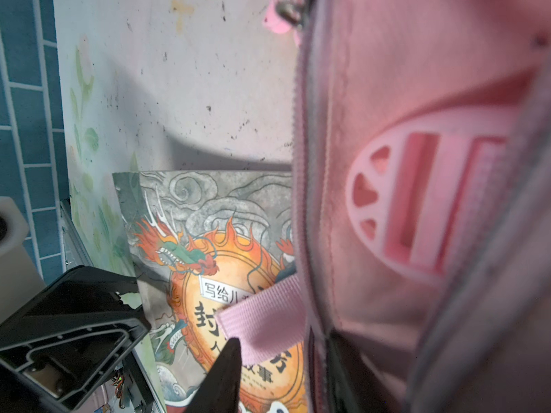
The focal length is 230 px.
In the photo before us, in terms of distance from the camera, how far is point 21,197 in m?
0.439

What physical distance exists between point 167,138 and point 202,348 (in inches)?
5.51

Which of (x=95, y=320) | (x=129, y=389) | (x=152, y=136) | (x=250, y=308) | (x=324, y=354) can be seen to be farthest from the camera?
(x=129, y=389)

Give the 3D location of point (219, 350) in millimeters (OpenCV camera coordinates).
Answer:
(-36, 87, 147)

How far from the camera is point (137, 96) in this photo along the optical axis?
19.3 centimetres

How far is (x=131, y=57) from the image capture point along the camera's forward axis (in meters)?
0.188

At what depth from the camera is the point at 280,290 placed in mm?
108

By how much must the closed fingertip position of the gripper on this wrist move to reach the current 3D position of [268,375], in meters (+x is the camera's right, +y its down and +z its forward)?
(-0.005, 0.034, 0.034)

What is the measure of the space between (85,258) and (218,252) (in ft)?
1.437

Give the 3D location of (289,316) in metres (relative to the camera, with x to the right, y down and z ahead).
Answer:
(0.007, 0.049, 0.108)

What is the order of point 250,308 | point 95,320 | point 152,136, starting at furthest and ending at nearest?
point 152,136, point 95,320, point 250,308

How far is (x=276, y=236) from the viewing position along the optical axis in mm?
108

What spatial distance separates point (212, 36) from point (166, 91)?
0.056 meters

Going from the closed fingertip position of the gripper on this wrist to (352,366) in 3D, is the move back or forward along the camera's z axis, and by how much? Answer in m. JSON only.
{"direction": "back", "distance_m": 0.020}

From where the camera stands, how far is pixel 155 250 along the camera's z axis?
0.154 meters

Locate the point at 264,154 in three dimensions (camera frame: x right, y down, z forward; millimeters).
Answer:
(-5, -23, 112)

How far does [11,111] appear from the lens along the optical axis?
1.223ft

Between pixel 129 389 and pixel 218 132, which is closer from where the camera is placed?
pixel 218 132

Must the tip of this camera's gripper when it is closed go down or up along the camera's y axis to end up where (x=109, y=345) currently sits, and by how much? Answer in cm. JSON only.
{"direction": "down", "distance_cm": 4.0}

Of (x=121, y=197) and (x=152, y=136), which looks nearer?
(x=121, y=197)

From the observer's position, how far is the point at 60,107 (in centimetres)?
40.7

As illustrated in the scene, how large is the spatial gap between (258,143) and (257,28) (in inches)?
1.80

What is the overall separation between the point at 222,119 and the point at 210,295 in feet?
0.309

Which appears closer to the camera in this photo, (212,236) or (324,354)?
(324,354)

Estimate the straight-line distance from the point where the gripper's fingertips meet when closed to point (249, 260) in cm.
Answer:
4.1

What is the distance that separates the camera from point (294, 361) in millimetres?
115

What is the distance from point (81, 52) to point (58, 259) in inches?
19.41
